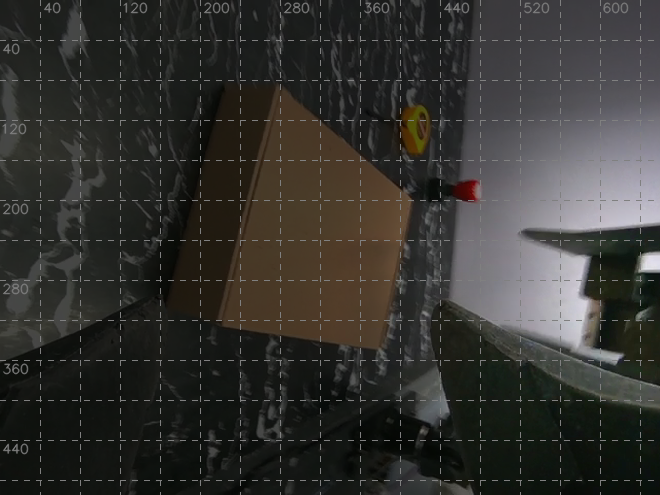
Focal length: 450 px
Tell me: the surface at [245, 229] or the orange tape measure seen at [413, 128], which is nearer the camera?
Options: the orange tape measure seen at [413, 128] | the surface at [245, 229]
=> the surface at [245, 229]
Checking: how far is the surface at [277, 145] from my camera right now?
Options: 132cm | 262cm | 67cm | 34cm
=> 34cm
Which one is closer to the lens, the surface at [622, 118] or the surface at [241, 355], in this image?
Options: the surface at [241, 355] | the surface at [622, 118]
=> the surface at [241, 355]
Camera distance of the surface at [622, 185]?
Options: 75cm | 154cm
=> 75cm
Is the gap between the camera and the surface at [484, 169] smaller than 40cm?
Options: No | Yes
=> No
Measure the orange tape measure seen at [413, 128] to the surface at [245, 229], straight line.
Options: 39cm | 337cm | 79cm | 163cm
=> 39cm
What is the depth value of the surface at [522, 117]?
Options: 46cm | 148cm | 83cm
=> 83cm
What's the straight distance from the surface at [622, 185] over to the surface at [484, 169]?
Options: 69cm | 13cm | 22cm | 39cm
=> 22cm
